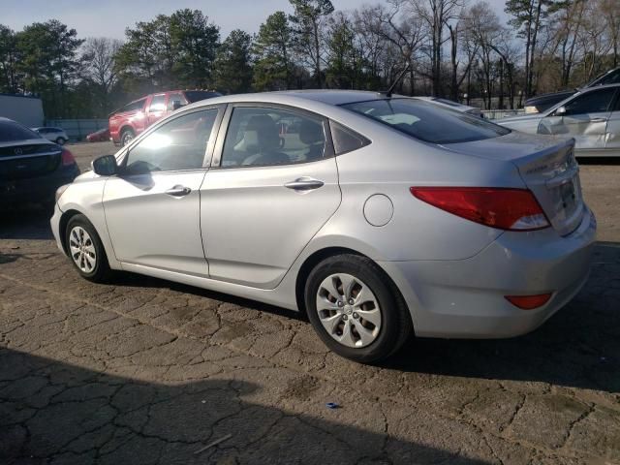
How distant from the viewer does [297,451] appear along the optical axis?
2.48 metres

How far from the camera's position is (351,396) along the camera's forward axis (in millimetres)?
2912

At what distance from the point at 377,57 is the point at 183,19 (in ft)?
77.8

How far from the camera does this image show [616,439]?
8.01ft

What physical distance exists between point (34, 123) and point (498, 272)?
5620 centimetres

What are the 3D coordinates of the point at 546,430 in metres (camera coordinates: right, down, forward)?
(1.09, 0.91, 2.54)

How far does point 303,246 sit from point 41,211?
21.9ft

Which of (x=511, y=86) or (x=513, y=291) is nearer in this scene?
(x=513, y=291)

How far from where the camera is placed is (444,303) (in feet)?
9.31

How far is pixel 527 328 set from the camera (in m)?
2.82

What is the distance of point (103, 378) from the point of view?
3232 millimetres

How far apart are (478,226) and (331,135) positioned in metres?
1.06

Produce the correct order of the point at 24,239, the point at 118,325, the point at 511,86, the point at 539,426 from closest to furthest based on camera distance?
the point at 539,426, the point at 118,325, the point at 24,239, the point at 511,86

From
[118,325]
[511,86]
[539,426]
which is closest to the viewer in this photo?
[539,426]

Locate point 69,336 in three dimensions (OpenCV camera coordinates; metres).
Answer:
(-1.67, 0.72, 3.83)

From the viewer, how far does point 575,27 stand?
44.5m

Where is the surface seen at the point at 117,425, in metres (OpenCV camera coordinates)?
(-0.95, 0.96, 2.75)

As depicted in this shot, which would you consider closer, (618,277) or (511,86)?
(618,277)

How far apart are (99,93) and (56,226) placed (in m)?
77.3

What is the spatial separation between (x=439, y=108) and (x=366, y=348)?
75.7 inches

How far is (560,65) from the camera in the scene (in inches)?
2044

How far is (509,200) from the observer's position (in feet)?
8.89

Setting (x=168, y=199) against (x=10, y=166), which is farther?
(x=10, y=166)
